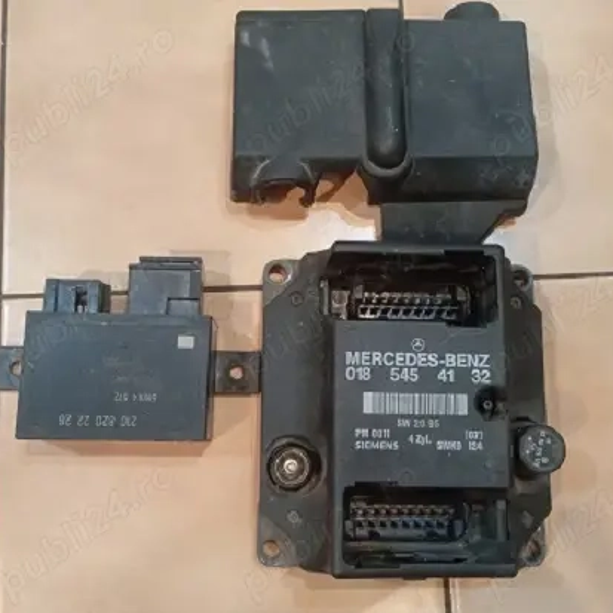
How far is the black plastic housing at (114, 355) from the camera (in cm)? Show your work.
Endpoints: (22, 348), (212, 348)
Actual size ≈ 9.2 cm
Size in the image = 212 - 22 = 190 px
Focal length ≈ 660 px
Distance from the camera = focal length · actual size / size in the image = 660 · 9.2 / 190 = 32.0 cm
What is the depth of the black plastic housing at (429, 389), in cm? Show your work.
Endpoints: (410, 245), (410, 579)
Actual size ≈ 16.1 cm
Size in the image = 579 - 245 = 334 px
Distance from the camera = focal length · actual size / size in the image = 660 · 16.1 / 334 = 31.8 cm
